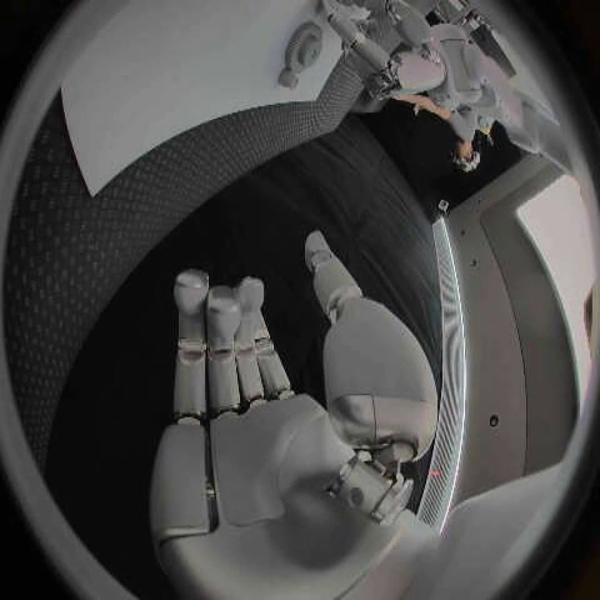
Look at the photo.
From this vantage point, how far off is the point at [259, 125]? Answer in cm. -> Approximately 19.4 cm
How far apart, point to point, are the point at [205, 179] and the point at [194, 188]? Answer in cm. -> Approximately 2.0 cm
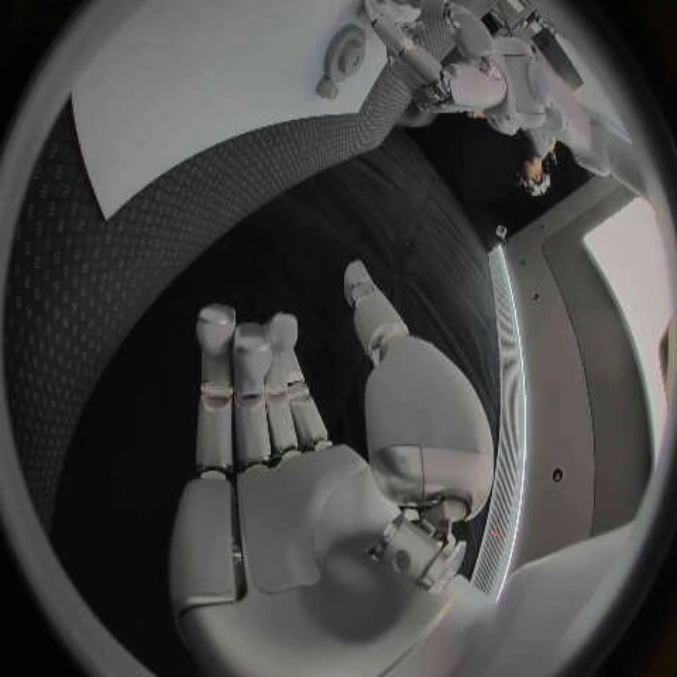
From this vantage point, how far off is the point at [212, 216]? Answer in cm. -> Approximately 16.8 cm
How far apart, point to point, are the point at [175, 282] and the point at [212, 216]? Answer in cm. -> Approximately 7.6 cm
